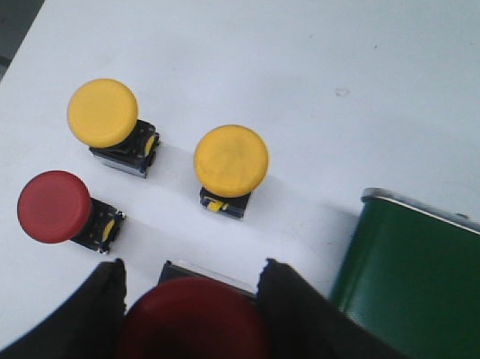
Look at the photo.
Starting from the centre of the picture, which direction leads toward the red button located at <54, 202>, right or left?
[A] right [B] left
Answer: B
Which side, left or right, should the arm veer to avoid clipping the yellow button located at <101, 110>?
[A] right [B] left
Answer: A
To drop the red button located at <54, 202> out of the shot soonest, which way should the camera pan, left or right?
[A] right [B] left
Answer: A
